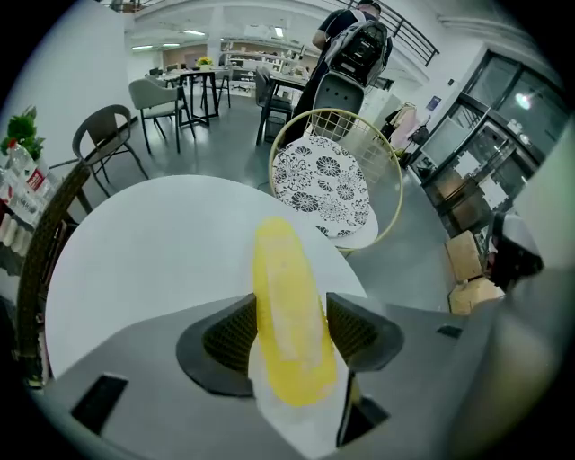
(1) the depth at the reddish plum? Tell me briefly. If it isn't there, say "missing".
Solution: missing
